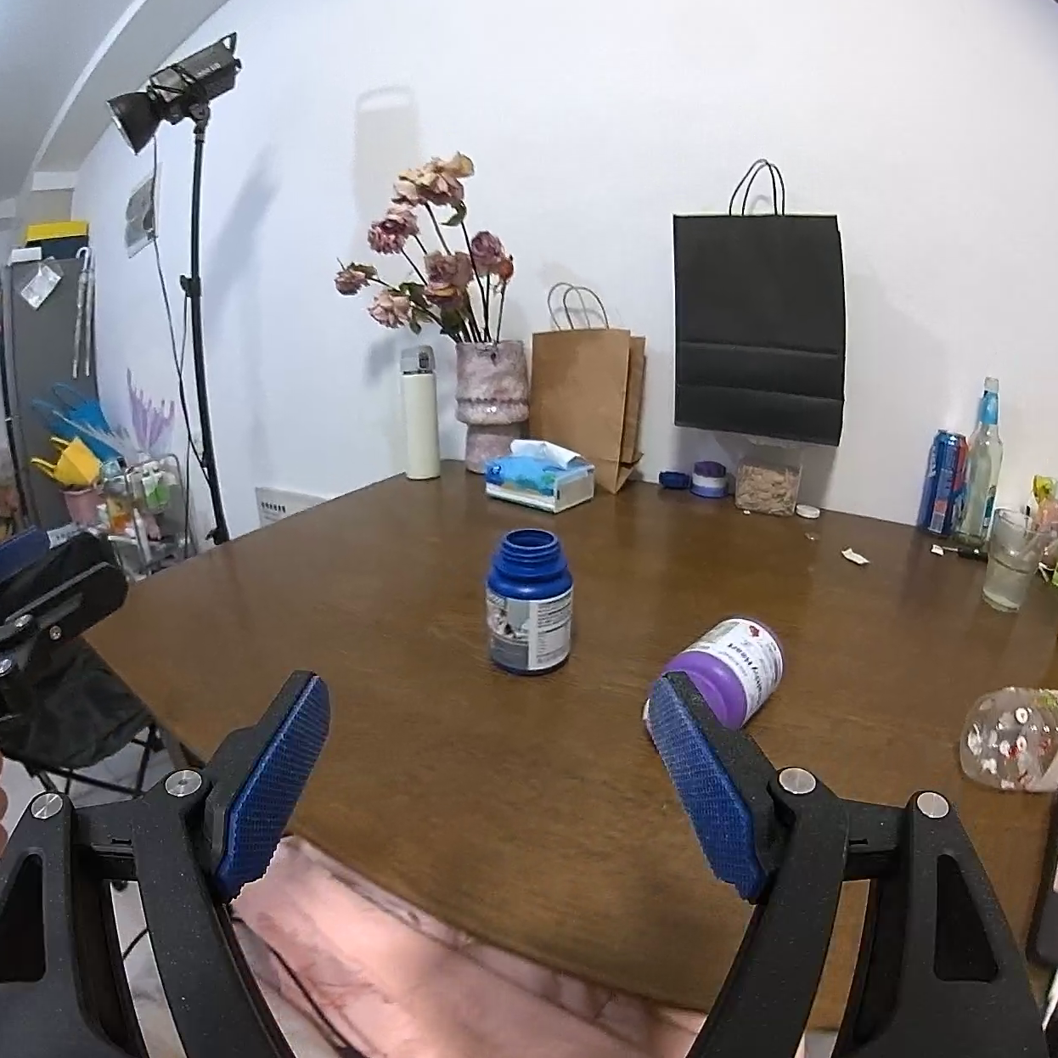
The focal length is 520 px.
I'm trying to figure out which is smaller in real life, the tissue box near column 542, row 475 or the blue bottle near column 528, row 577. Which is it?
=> blue bottle
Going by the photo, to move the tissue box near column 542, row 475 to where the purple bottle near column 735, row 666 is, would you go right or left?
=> right
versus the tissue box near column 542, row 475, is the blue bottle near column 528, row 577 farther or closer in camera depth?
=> closer
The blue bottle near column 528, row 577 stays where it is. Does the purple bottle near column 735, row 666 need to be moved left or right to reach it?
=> left
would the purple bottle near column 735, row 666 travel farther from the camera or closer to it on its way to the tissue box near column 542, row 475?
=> farther
